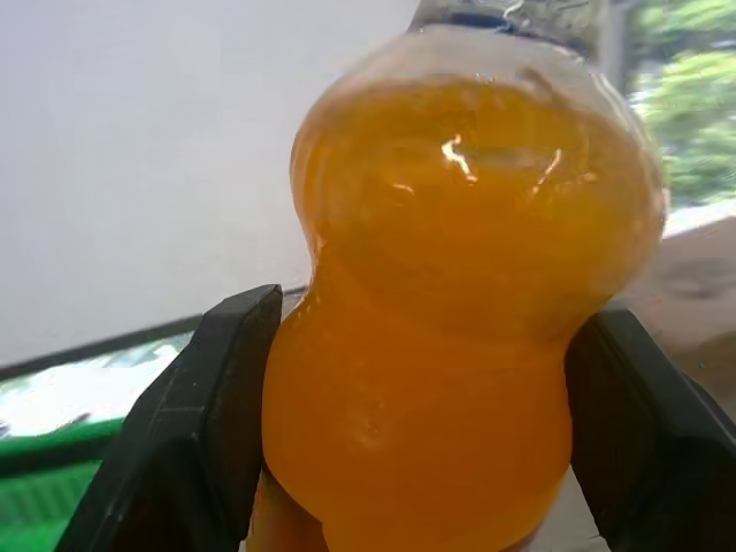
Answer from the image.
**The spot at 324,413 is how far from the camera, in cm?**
Close to 6.8 centimeters.

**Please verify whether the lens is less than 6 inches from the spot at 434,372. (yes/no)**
yes

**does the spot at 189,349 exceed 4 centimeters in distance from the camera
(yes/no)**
yes

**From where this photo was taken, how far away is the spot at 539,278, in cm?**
Somewhere near 6.6 centimeters.

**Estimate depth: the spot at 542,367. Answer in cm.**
7.1 centimeters, roughly.

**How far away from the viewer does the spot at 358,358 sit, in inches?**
It's 2.7 inches away.

